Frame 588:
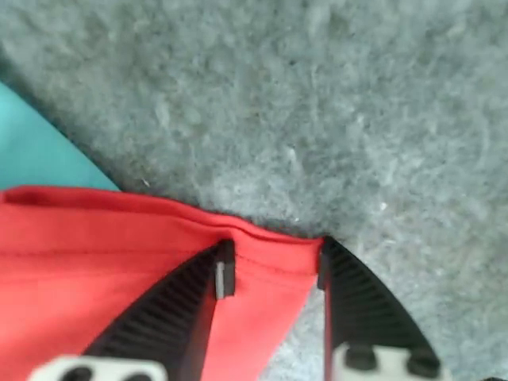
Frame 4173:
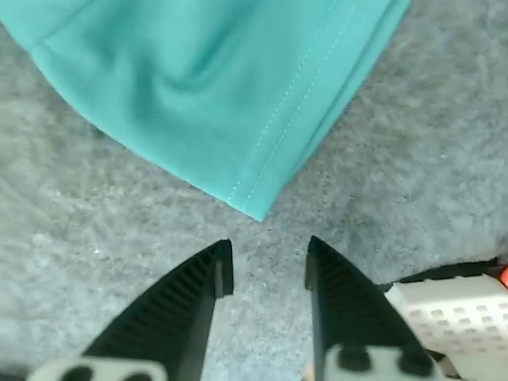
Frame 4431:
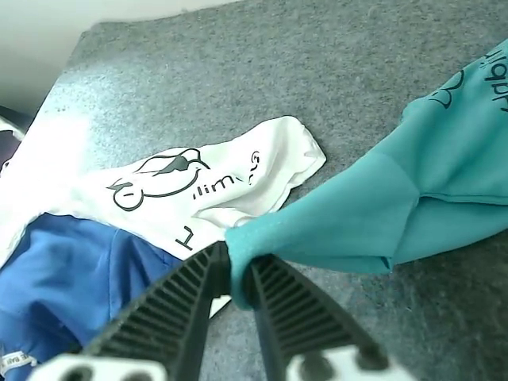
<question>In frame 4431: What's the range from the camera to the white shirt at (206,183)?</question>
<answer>That's 12 in.</answer>
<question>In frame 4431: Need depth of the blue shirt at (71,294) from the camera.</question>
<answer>Looks like 10 in.</answer>
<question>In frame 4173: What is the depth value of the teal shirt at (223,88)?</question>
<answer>I'd say 5 in.</answer>
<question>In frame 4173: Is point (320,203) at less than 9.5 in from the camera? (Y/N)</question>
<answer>Y</answer>
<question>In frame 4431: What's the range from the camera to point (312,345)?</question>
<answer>Around 3 in.</answer>
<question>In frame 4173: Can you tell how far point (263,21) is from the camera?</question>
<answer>Around 5 in.</answer>
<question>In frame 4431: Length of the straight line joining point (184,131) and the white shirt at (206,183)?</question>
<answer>My estimate is 4 in.</answer>
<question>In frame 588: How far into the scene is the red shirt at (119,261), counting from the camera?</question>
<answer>The camera is 4 in from the red shirt at (119,261).</answer>
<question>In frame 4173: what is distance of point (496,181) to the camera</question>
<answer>Its depth is about 6 in.</answer>
